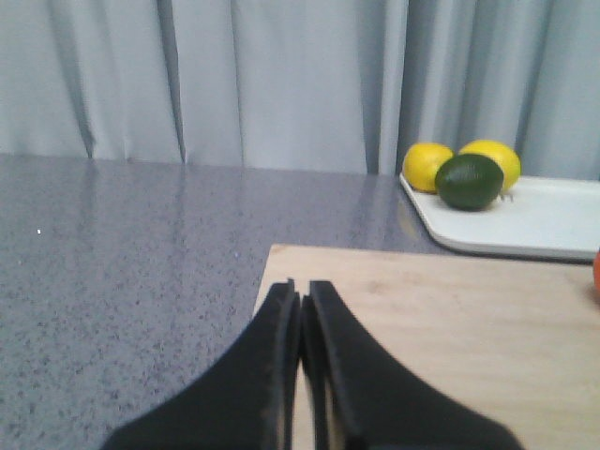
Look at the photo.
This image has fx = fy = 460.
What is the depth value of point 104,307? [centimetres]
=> It's 31.4 centimetres away.
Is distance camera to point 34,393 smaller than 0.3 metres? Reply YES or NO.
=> YES.
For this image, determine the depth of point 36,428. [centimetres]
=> Roughly 21.2 centimetres from the viewpoint.
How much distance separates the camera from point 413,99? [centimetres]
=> Maybe 70.1 centimetres.
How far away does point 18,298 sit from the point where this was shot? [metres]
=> 0.320 metres or so.
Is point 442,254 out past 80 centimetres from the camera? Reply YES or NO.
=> NO.
